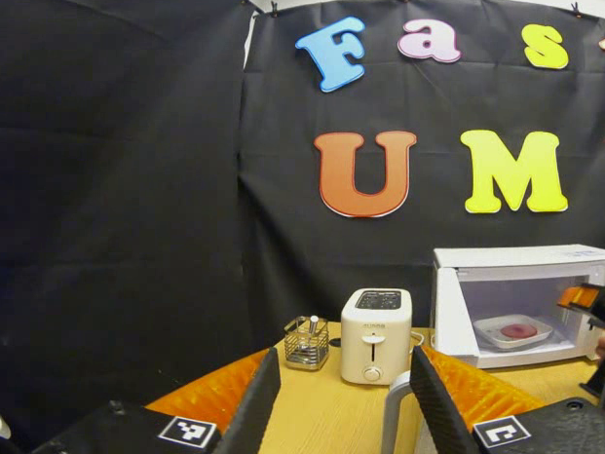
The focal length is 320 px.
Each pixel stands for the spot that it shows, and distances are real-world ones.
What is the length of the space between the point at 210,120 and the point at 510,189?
3.011 feet

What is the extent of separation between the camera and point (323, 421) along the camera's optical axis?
36.8 centimetres

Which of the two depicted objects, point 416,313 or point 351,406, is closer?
point 351,406

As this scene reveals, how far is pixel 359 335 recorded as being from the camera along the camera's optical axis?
46.0 cm

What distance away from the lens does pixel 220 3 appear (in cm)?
81.2

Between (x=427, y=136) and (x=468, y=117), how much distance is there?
0.521 ft

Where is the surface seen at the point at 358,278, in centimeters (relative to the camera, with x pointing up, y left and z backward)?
(-16.9, -15.7, -87.6)

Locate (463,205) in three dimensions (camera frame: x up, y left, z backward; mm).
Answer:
(71, -460, -809)

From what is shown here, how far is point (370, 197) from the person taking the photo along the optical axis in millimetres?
879

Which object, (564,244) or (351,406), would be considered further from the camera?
(564,244)

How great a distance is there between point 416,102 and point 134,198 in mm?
871

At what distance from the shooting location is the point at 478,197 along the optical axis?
0.80 metres

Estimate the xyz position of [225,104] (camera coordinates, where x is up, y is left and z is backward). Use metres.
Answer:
(0.425, 0.253, -0.886)

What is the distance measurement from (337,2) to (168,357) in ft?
4.96

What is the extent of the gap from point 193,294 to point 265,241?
29.4 centimetres

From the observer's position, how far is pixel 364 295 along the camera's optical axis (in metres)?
0.58

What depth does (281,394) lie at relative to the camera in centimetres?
44.9

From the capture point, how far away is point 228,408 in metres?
0.09

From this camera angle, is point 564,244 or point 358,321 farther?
point 564,244

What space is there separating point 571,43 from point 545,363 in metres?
1.22

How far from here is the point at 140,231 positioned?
0.70 meters

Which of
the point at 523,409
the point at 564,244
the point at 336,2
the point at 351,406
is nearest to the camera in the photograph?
the point at 523,409

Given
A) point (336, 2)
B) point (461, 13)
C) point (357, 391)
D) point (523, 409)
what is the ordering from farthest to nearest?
point (336, 2)
point (461, 13)
point (357, 391)
point (523, 409)
